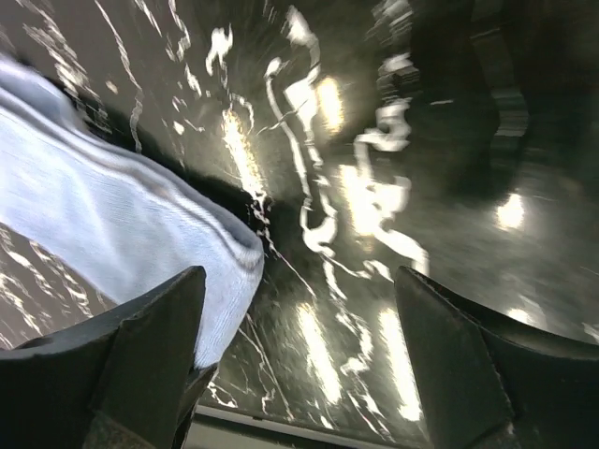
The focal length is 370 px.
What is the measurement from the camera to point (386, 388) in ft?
0.818

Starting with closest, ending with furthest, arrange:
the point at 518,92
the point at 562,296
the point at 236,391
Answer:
the point at 518,92, the point at 562,296, the point at 236,391

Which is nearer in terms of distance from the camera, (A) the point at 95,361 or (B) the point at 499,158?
(A) the point at 95,361

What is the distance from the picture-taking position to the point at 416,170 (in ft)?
0.549

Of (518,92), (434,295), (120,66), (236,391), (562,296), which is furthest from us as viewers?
(236,391)

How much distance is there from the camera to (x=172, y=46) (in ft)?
0.607

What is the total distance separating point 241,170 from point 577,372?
0.180m

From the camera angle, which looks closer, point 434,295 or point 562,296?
point 434,295

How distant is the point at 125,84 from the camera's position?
209 millimetres

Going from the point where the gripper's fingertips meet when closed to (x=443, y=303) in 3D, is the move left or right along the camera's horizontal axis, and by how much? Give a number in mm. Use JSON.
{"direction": "right", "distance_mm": 41}

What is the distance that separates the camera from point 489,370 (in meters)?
0.075

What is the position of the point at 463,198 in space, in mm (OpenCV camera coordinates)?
(72, -13, 165)

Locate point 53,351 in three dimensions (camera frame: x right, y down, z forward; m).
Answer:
(-0.047, 0.023, 0.068)

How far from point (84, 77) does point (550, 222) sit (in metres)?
0.262

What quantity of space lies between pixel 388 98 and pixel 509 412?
4.96 inches

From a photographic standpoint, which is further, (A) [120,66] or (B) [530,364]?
(A) [120,66]

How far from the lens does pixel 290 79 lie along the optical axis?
6.66 inches

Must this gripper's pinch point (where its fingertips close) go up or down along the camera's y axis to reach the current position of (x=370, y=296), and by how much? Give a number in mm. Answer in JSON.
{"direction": "down", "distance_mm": 21}

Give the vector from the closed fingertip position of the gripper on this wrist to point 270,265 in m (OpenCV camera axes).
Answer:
(-0.019, 0.004, 0.085)

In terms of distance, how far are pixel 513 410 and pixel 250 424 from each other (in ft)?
1.121

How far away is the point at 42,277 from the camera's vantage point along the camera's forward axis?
0.376 meters

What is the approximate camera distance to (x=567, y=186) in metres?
0.146

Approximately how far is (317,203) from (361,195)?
25 mm

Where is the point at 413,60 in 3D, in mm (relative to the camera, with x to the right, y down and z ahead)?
(44, -67, 146)

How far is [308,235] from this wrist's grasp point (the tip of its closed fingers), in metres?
0.063

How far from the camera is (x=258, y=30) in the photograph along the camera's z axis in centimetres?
16.4

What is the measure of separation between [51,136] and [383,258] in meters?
0.205
